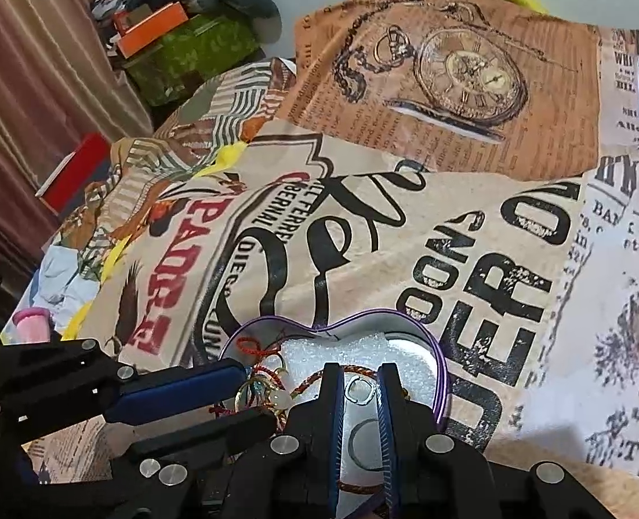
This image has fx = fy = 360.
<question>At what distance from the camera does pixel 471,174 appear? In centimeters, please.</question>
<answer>27 centimeters</answer>
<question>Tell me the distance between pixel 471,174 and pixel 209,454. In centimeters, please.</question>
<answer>27 centimeters</answer>
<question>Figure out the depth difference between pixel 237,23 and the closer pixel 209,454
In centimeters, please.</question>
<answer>119 centimeters</answer>
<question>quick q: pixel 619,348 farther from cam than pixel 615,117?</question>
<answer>no</answer>
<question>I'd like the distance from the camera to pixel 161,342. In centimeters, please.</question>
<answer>21 centimeters</answer>
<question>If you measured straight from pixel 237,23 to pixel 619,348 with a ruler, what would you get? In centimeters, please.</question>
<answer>167 centimeters</answer>
